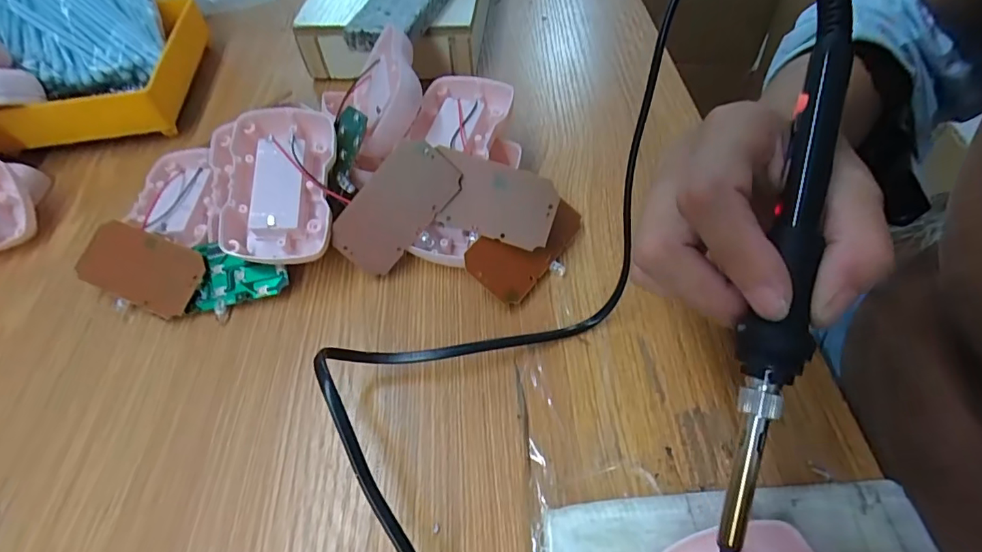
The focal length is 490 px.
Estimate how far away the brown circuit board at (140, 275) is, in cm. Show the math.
Edges: (88, 243), (195, 292)
Real size ≈ 6.4 cm
Size in the image = √((195 - 88)² + (292 - 243)²) = 118 px
Distance = focal length × real size / size in the image = 490 × 6.4 / 118 = 26.6 cm
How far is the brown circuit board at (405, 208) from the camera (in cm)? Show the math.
Edges: (441, 152), (350, 260)
Real size ≈ 7.4 cm
Size in the image = √((441 - 350)² + (260 - 152)²) = 141 px
Distance = focal length × real size / size in the image = 490 × 7.4 / 141 = 25.7 cm
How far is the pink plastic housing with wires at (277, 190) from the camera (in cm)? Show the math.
Edges: (276, 108), (276, 264)
Real size ≈ 8.6 cm
Size in the image = 264 - 108 = 156 px
Distance = focal length × real size / size in the image = 490 × 8.6 / 156 = 27.0 cm
